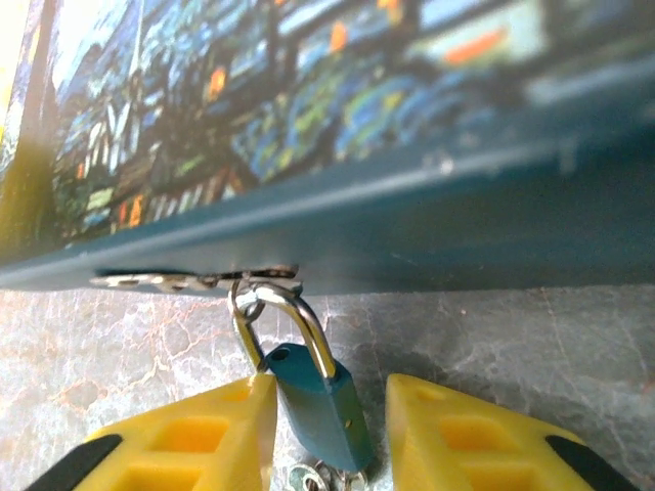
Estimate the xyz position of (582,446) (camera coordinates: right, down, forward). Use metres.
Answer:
(0.039, 0.031, 0.061)

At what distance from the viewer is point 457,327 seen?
0.309ft

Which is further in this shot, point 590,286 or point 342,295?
point 342,295

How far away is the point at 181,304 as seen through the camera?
17.8 cm

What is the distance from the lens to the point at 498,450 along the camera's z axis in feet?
0.202

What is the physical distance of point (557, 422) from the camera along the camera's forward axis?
0.255 ft

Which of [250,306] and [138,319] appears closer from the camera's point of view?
[250,306]

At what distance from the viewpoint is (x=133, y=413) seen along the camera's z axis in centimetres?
18.9

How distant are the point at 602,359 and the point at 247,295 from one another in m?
0.068

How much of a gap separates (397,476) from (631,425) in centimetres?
4.3

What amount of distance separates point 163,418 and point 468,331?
66 millimetres

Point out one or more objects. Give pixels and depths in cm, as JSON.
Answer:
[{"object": "small teal padlock", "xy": [317, 393], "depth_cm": 8.3}]

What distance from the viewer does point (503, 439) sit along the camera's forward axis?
0.066 metres

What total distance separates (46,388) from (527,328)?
0.321m

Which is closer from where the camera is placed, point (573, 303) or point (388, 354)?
point (573, 303)

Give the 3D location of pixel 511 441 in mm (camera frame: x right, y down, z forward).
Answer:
(29, 32, 63)

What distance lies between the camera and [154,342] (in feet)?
0.618

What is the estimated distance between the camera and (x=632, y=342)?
0.237 feet
